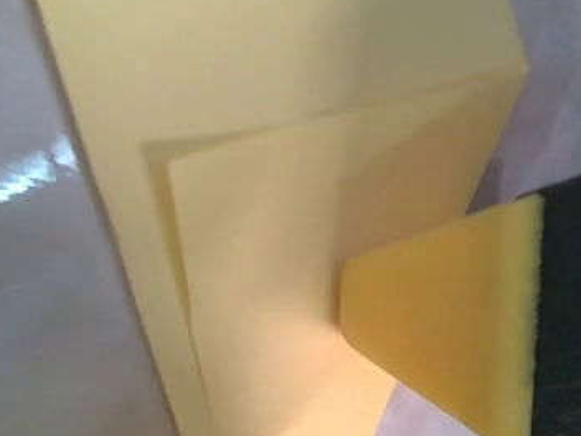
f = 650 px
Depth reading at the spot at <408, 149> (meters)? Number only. 0.125
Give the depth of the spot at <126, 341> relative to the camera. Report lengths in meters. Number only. 0.091
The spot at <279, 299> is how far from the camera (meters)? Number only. 0.107
